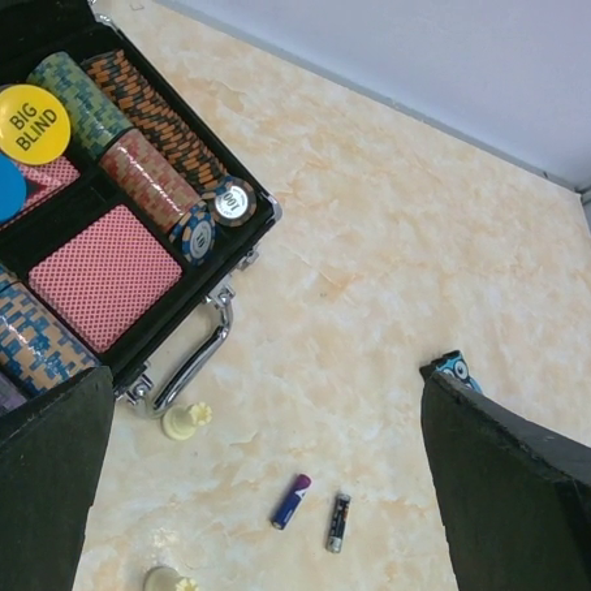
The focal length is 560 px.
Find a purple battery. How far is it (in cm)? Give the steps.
Pixel: (300, 487)
Edges: (275, 528), (307, 475)
Size in pixels = √((307 - 275)² + (528 - 475)²) = 62 px
True size ≈ 4.4 cm
Distance from the camera = focal length · true size / size in pixels = 560 · 4.4 / 62 = 39.7 cm
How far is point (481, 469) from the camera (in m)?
0.107
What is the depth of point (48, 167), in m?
0.379
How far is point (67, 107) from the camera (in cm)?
37.6
